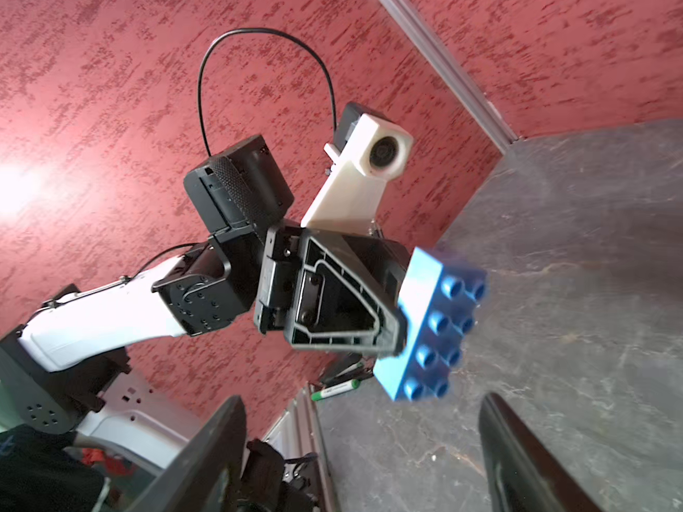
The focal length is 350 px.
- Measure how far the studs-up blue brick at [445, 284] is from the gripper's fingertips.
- 6.8 cm
